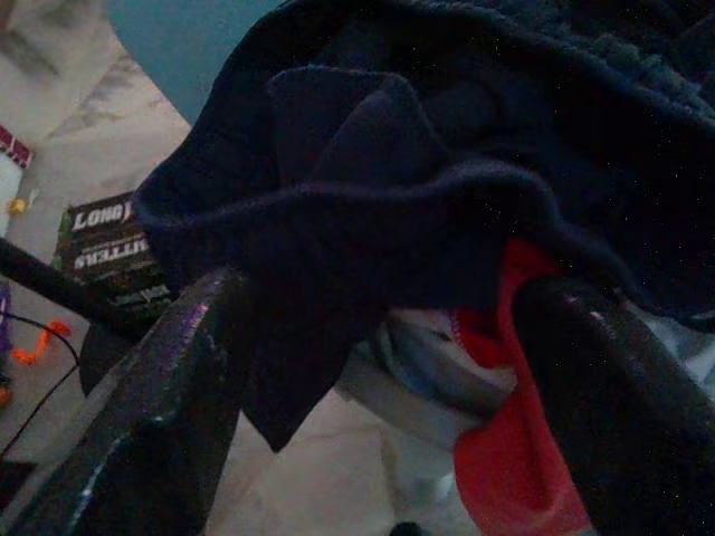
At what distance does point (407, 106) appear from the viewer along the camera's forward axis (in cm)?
9.7

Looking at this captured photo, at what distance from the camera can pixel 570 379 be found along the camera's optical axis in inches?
3.12

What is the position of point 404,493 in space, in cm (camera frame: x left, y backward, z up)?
(-6.2, -66.8, -33.0)

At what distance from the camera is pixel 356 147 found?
0.098 meters

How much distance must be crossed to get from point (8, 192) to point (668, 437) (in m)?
1.295

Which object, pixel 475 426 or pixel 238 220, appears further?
pixel 475 426

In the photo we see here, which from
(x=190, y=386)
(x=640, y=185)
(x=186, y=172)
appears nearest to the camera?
(x=190, y=386)

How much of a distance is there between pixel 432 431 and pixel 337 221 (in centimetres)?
12.4

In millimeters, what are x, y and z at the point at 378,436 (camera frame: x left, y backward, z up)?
(-23, -709, -261)

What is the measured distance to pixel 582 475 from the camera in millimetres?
75

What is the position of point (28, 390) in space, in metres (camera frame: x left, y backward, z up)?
(0.611, -0.821, -0.220)

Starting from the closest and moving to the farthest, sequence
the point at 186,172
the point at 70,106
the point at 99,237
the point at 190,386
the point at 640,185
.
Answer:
the point at 190,386 → the point at 640,185 → the point at 186,172 → the point at 99,237 → the point at 70,106

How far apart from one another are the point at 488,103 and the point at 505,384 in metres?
0.095

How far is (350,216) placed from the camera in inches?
3.82

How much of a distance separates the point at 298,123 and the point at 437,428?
13.1 centimetres

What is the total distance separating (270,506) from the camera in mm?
679

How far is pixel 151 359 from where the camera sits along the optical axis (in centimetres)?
6.5

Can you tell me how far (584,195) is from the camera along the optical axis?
9.9cm

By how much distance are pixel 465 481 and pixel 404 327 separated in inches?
2.51

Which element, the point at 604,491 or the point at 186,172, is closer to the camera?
the point at 604,491

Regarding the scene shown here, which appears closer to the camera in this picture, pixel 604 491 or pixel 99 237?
pixel 604 491

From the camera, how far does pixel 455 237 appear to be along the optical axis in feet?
0.333

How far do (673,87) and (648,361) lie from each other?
0.214ft
